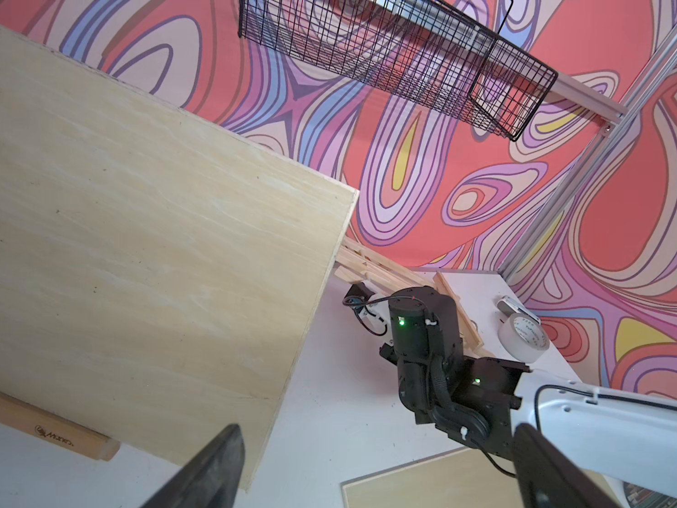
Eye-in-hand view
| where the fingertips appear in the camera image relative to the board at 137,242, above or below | Below. |
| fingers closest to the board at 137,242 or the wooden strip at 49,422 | The board. |
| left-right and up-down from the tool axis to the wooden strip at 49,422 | Left by 31.0 cm, down by 16.2 cm. |
